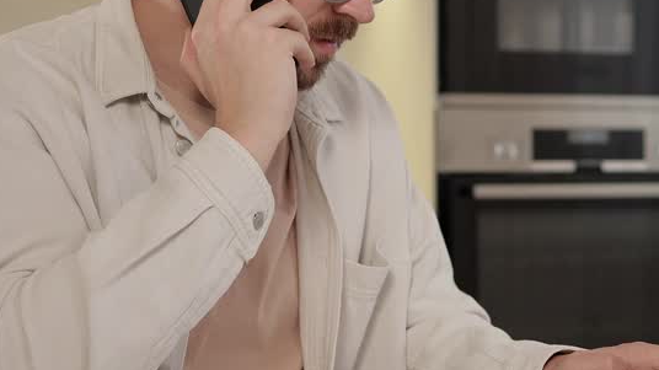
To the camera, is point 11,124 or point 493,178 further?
point 493,178

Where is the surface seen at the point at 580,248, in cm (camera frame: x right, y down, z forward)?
(55, 14, 297)

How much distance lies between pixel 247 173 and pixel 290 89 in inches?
4.4

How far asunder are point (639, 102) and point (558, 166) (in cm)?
24

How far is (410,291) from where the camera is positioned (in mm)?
1592

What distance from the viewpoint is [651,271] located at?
9.89 ft

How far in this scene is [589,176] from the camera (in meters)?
2.98

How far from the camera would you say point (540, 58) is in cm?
296

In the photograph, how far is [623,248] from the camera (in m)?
3.00

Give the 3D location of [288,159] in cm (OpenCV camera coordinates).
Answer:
(-5, -3, 160)

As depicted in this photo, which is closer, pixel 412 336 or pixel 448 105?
pixel 412 336

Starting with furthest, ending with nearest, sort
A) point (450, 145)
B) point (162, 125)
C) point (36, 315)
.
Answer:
point (450, 145) → point (162, 125) → point (36, 315)

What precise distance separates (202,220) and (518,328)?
6.12ft

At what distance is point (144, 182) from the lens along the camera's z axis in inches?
55.9

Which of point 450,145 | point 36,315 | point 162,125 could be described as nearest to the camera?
point 36,315

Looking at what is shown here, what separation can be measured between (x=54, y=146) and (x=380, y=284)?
15.4 inches

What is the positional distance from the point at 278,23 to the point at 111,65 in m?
0.21

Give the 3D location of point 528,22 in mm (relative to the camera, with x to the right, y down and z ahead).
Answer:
(431, -353, 2952)

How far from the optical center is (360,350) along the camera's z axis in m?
1.53

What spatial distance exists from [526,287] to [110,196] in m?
1.68

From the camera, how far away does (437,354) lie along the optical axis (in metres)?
1.49

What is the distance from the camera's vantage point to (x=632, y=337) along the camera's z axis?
302 centimetres
